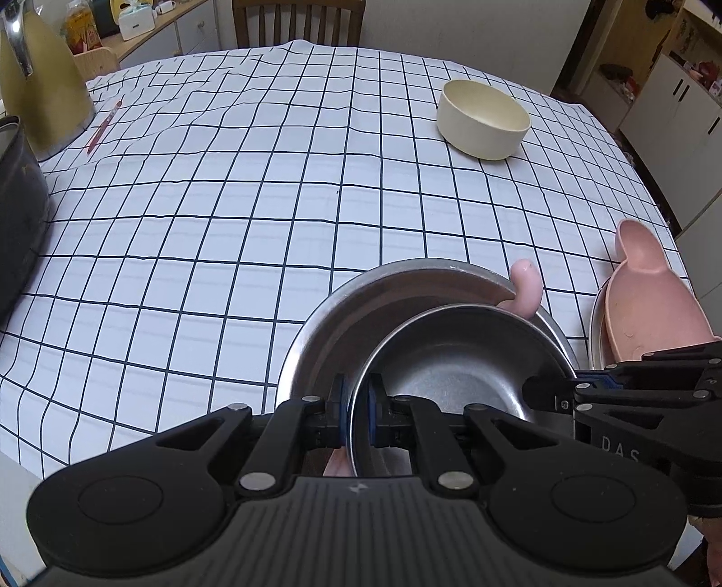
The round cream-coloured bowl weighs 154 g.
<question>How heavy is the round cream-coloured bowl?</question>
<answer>154 g</answer>
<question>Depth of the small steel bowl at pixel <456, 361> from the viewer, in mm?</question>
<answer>176 mm</answer>
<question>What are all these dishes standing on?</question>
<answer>A table with a white grid-patterned cloth</answer>
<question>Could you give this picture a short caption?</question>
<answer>Robot gripper handling a metal bowl</answer>
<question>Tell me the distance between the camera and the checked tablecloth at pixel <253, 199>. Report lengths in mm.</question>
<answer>294 mm</answer>
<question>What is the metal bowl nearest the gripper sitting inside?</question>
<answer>A larger metal bowl</answer>
